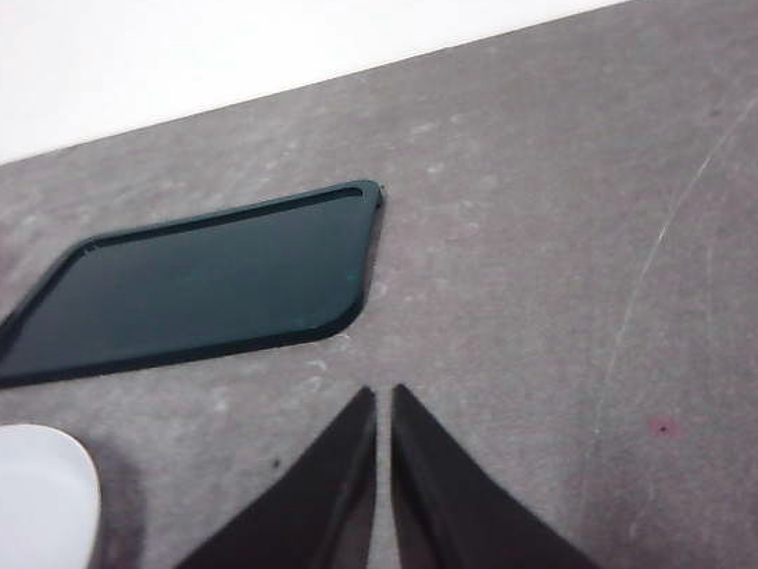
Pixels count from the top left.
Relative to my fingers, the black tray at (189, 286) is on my left.
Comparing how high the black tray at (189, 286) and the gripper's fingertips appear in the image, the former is higher.
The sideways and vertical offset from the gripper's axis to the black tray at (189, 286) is 12.7cm left and 9.8cm down.
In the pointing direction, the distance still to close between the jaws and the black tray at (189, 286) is 27.7cm.
